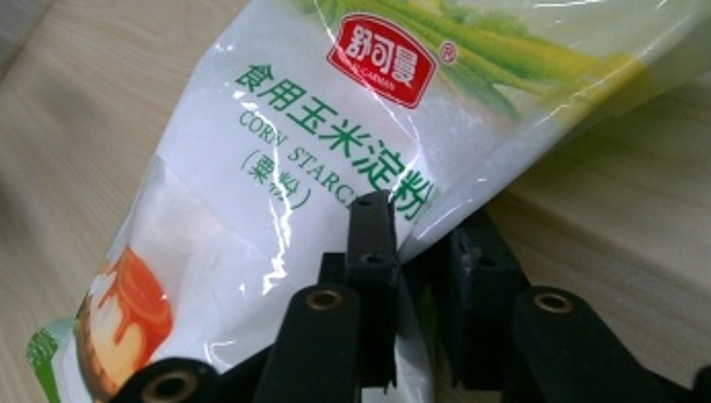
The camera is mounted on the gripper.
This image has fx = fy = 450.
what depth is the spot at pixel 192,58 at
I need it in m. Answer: It's roughly 0.219 m from the lens.
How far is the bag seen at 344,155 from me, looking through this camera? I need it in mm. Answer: It's about 95 mm away.
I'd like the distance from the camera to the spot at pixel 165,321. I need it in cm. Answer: Depth: 9.7 cm.
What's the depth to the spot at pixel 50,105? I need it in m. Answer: 0.280 m or so.
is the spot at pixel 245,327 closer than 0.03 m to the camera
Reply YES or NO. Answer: NO
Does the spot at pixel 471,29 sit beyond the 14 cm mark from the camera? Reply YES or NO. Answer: NO
